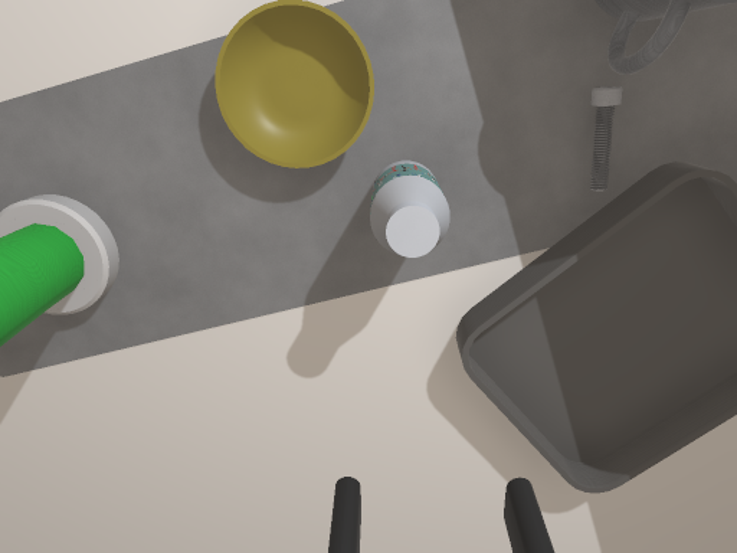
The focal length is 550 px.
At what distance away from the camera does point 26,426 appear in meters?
0.483

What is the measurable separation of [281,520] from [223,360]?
0.560ft

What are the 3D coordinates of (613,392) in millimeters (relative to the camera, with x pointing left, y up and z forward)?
(-201, -95, 454)

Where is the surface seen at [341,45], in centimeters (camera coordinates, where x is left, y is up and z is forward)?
(1.7, 15.0, 35.9)

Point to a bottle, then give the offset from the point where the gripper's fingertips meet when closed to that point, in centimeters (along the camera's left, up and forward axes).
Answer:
(408,209), offset (-0.8, 8.6, 18.2)

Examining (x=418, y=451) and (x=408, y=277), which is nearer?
(x=408, y=277)

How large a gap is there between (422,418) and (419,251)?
0.209 m

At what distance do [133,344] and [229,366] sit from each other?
0.080 m

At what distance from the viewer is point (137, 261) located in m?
0.427

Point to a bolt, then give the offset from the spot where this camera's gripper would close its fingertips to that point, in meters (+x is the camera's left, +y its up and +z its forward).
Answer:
(603,133), offset (-0.145, 0.146, 0.252)

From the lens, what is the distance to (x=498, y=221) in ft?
1.345

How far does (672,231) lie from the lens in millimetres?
407

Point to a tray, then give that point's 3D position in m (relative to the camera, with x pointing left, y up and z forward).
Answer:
(619, 331), at (-0.197, -0.044, 0.436)

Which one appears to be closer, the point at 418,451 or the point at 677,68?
the point at 677,68

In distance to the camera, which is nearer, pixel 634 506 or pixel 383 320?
pixel 383 320

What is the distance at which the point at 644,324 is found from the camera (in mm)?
433

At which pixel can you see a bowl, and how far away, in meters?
(294,84), 0.376 meters

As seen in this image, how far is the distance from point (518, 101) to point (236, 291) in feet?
0.822

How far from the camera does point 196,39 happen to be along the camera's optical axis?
372 millimetres

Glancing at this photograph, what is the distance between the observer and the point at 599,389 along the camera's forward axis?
1.489 ft

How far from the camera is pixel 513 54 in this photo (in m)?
0.370
